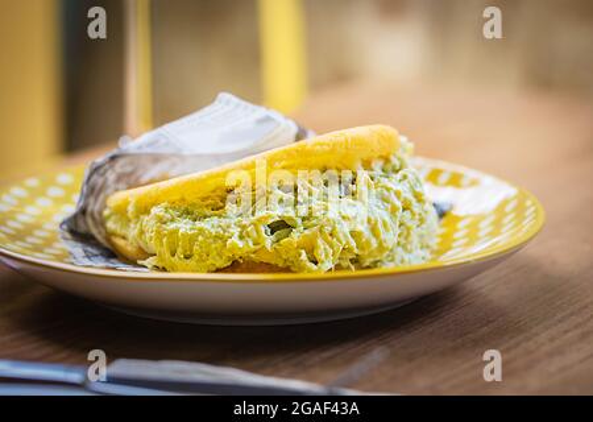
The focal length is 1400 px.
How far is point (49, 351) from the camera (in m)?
0.481
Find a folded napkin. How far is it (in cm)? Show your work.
Location: (169, 161)
Opposite edges: (61, 230), (266, 108)
Apparent size = √((266 − 61)² + (230 − 108)²) = 239 px
Actual size ≈ 9.9 cm
Depth = focal length × actual size / apparent size = 1400 × 9.9 / 239 = 58.0 cm
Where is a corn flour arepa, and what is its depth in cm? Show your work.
Location: (283, 210)
Opposite edges: (107, 231), (426, 197)
Apparent size = √((426 − 107)² + (231 − 197)²) = 321 px
Actual size ≈ 11.8 cm
Depth = focal length × actual size / apparent size = 1400 × 11.8 / 321 = 51.5 cm
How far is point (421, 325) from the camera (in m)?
0.500
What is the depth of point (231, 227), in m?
0.502
